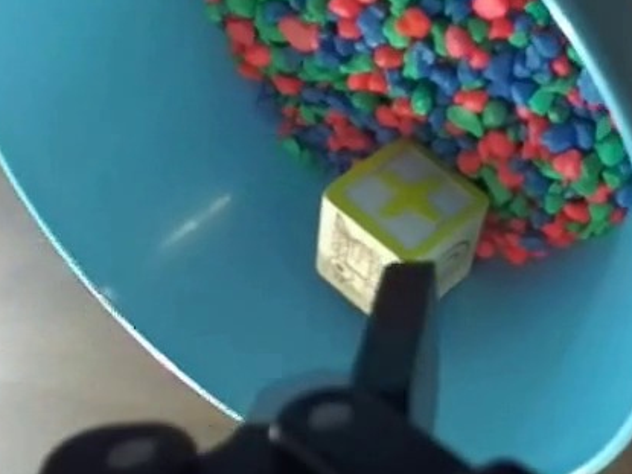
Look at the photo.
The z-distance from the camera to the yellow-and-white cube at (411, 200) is 0.264 metres.
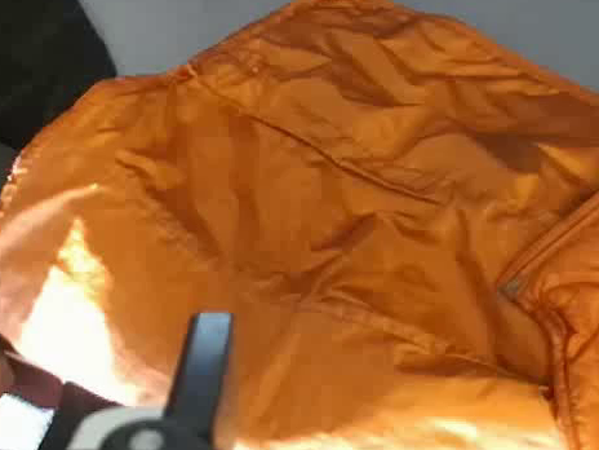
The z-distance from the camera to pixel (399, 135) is 0.731 metres.
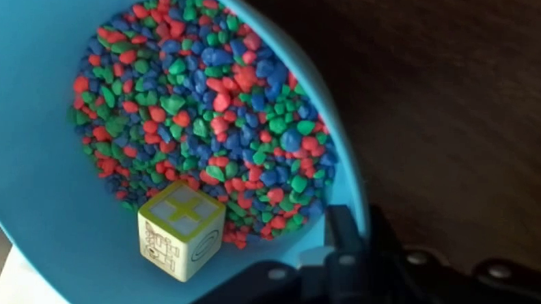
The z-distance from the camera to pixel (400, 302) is 0.124 metres.
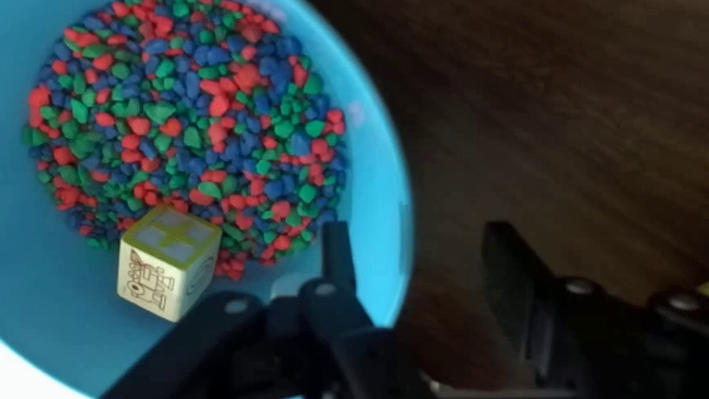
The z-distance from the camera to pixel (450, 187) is 0.233 metres.
